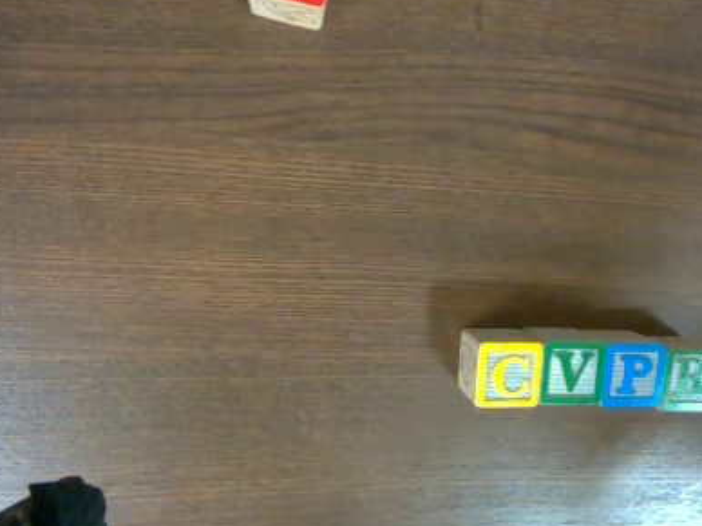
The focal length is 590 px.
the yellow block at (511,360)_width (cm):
3
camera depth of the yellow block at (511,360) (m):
0.26
